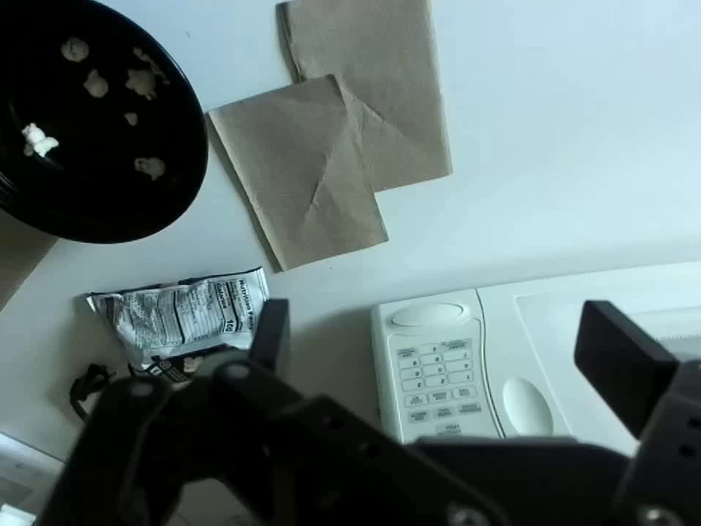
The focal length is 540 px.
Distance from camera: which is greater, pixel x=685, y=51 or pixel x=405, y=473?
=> pixel x=685, y=51
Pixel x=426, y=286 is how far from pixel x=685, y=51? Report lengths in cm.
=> around 28.0 cm
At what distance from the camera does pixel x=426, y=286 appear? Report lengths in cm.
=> around 53.2 cm
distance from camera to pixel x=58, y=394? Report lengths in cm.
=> around 59.6 cm
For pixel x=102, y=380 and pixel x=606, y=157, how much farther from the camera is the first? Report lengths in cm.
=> around 9.9 cm
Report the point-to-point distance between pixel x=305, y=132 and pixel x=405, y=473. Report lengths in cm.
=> around 38.2 cm
